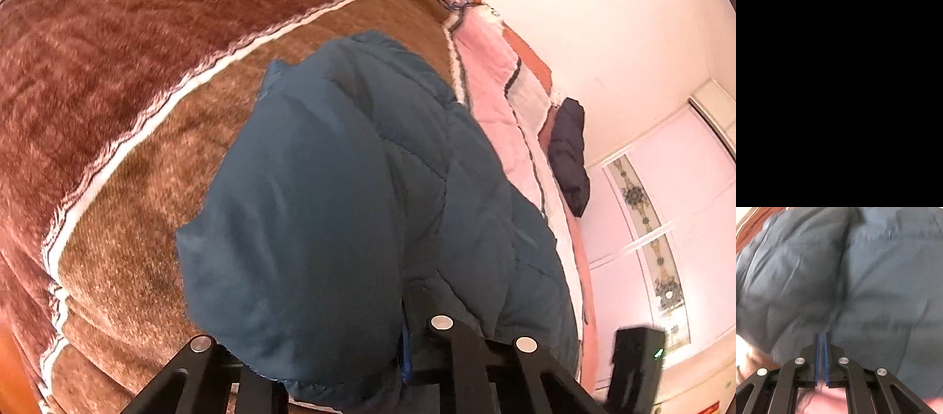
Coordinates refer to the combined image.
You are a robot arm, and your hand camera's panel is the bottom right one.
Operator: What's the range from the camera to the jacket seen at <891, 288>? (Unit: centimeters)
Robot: 14.7cm
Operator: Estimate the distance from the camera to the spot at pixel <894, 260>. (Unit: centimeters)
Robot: 15.2cm
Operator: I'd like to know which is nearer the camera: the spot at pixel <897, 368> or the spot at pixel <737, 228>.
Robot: The spot at pixel <897, 368>
